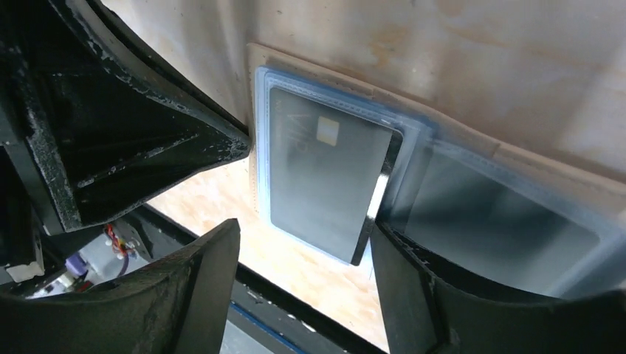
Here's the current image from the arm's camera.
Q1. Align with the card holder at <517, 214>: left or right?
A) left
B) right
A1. B

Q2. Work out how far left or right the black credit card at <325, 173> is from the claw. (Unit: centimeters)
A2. 0.9 centimeters to the right

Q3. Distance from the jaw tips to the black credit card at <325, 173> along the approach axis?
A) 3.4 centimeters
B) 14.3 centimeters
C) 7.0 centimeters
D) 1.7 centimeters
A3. D

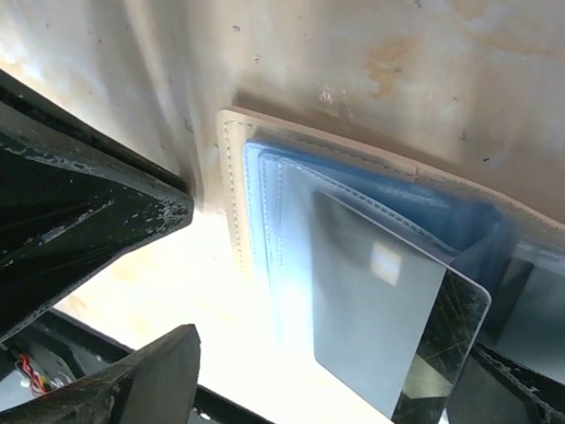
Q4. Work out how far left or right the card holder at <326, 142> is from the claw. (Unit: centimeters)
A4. 0.3 centimeters to the right

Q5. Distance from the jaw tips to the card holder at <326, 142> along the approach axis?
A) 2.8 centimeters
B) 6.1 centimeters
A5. A

